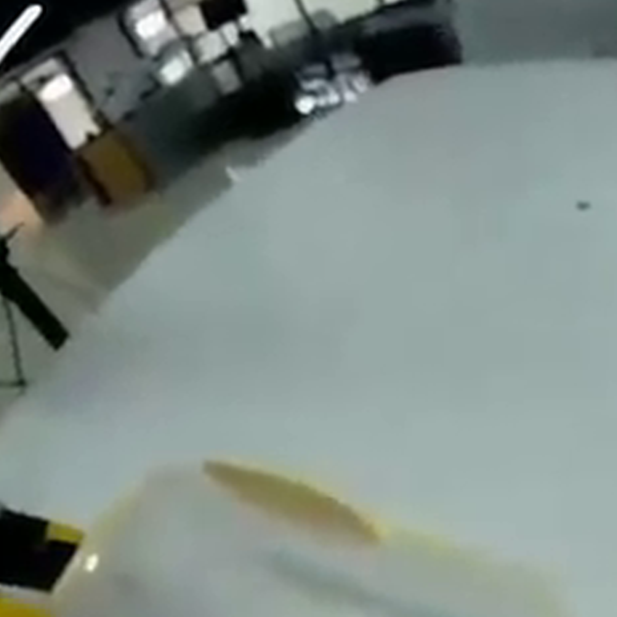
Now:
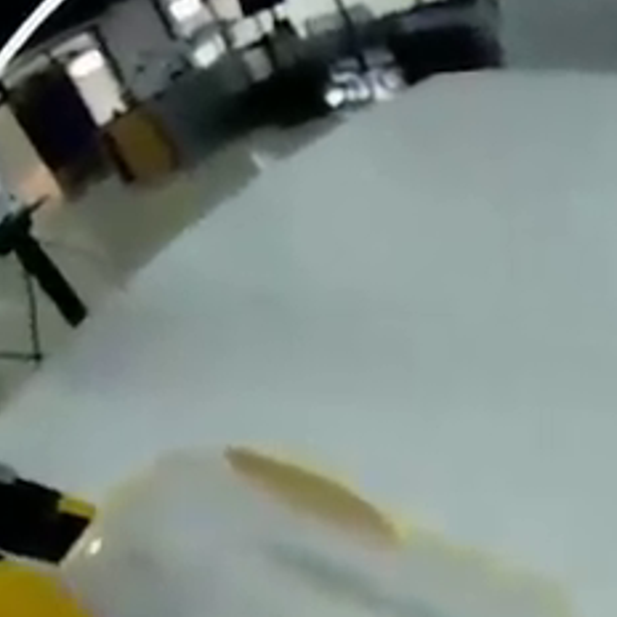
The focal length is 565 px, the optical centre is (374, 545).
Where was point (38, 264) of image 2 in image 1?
[17, 291]
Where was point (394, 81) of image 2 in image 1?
[363, 84]
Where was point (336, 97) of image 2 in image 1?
[306, 104]
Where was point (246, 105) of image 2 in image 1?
[216, 119]
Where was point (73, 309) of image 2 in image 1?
[54, 333]
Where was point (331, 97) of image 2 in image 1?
[301, 104]
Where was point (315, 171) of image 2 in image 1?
[286, 180]
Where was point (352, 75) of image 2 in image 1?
[321, 82]
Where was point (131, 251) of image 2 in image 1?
[108, 272]
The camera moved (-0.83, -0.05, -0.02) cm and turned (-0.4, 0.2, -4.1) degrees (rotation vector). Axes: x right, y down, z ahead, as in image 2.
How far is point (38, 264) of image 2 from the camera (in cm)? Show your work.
Same point in image 1: (17, 291)
Lens distortion: too large to triangulate
Depth by eye ~ 62.1 cm
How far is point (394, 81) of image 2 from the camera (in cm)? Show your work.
Same point in image 1: (363, 84)
Lens distortion: too large to triangulate
Depth by eye ~ 298.9 cm
